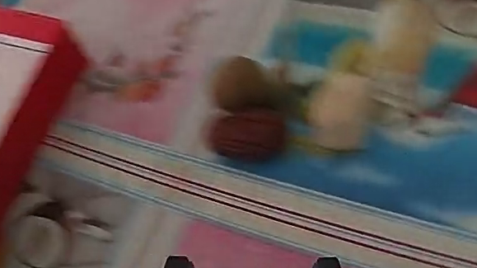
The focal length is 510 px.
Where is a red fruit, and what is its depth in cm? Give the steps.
Position in the image: (250, 133)
Edges: (207, 135), (288, 135)
Apparent size = 288 - 207 = 81 px
Actual size: about 2.9 cm
Distance = focal length * actual size / apparent size = 510 * 2.9 / 81 = 18.3 cm
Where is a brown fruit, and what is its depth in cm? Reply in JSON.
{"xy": [240, 82], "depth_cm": 18.2}
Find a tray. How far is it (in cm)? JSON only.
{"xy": [61, 77], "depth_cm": 21.4}
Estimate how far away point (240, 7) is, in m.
0.223
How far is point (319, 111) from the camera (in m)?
0.165
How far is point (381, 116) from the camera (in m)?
0.181
